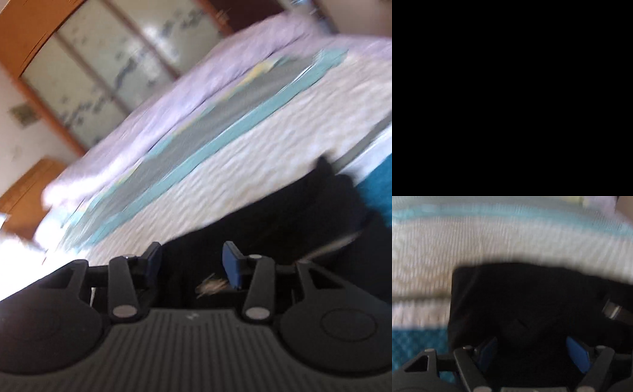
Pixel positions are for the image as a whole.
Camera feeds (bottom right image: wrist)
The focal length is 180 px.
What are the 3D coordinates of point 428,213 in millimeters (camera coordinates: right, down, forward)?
(-230, -213, 396)

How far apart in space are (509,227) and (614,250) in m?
0.309

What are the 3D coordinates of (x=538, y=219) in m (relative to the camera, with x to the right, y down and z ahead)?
(0.069, -0.214, 0.466)

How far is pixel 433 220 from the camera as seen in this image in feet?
1.217

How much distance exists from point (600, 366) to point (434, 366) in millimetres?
82

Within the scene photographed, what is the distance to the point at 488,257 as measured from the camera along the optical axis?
29.6 centimetres

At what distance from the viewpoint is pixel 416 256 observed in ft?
0.888

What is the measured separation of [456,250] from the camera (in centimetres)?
29.7

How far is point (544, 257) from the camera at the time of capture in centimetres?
32.5

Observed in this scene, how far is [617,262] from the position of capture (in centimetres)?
38.7

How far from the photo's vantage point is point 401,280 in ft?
0.743

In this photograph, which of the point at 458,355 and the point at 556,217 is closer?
the point at 458,355

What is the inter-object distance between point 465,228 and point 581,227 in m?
0.361

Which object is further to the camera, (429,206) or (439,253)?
(429,206)

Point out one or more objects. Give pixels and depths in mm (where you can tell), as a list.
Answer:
- black pants [541,296]
- striped bed cover [412,259]: 264 mm

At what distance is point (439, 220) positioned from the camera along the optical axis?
1.228ft

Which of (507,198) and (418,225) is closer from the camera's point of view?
(418,225)

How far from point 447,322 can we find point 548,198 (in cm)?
67.8
